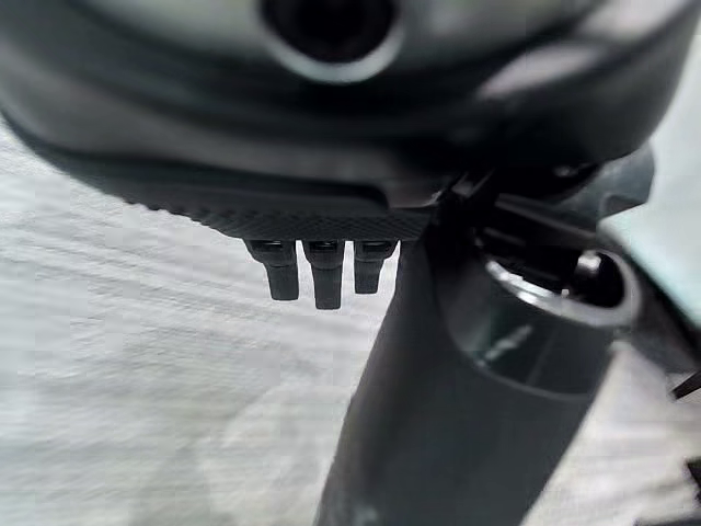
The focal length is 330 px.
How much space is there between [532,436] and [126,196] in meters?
0.090

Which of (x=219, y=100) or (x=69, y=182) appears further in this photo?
(x=69, y=182)

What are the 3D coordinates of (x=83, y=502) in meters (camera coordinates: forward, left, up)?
(0.149, 0.128, -0.103)

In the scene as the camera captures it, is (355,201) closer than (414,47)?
No

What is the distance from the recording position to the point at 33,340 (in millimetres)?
169

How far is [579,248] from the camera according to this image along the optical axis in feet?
0.204

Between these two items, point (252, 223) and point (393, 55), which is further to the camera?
point (252, 223)

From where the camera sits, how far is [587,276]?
2.47 inches

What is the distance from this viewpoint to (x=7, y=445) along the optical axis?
0.144 metres

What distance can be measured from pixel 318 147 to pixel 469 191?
0.095 feet

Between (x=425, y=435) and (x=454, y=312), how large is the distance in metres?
0.029

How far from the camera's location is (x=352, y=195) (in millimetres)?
61

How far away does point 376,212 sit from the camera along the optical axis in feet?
0.222

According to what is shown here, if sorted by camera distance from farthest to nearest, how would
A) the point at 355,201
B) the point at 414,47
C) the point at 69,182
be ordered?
1. the point at 69,182
2. the point at 355,201
3. the point at 414,47

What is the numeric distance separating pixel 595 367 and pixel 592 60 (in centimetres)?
5.0

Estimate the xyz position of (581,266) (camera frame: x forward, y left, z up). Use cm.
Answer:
(6.3, -4.1, 0.2)

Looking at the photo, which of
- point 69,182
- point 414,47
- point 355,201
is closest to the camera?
point 414,47

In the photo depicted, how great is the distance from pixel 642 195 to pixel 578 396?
0.127ft

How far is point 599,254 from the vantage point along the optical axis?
64 mm

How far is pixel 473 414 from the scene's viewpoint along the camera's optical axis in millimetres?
64

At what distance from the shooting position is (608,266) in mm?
64

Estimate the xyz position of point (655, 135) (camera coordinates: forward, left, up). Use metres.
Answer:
(0.577, -0.505, 0.246)

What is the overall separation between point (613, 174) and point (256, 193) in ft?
0.206
